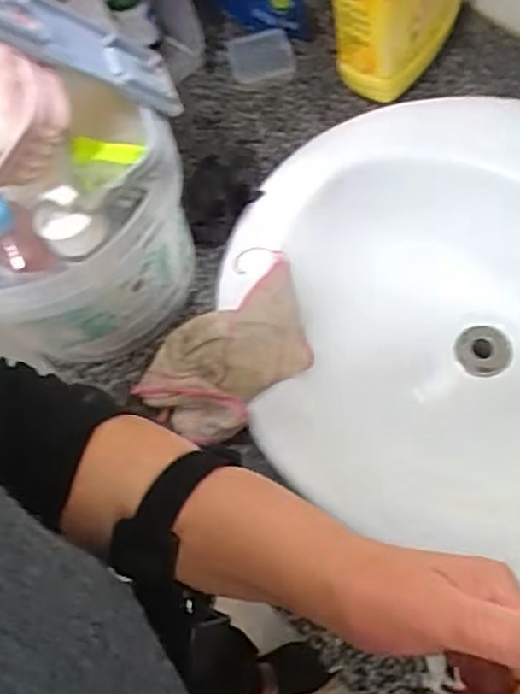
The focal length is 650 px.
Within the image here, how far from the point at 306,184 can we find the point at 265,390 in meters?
0.219

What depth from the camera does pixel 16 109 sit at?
39.9 cm

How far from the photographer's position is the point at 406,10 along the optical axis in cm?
57.9

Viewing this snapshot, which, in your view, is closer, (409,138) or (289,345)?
(289,345)

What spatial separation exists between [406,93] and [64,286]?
403 mm

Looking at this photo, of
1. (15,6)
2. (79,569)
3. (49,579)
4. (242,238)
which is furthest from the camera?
(242,238)

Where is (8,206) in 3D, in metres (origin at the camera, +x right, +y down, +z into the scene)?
(-0.180, -0.102, 0.506)

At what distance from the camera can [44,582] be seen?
252 mm

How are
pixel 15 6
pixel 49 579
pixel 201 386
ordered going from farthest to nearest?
pixel 201 386
pixel 15 6
pixel 49 579

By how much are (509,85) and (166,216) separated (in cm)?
39.9

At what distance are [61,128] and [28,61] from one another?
41 millimetres

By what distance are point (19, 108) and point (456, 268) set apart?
429 mm

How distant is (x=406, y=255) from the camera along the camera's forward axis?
0.656m

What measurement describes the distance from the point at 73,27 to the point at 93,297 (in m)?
0.180

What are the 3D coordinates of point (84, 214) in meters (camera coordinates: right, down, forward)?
(-0.124, -0.096, 0.494)

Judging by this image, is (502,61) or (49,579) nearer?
(49,579)

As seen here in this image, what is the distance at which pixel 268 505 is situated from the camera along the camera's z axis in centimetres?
31.6

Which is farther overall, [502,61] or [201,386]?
[502,61]

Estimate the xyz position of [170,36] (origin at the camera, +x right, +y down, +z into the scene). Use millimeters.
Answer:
(-99, -355, 774)

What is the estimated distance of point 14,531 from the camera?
254mm

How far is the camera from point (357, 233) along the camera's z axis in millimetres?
655

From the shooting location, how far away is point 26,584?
0.792 feet

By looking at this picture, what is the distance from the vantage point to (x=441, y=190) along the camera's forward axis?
2.041ft
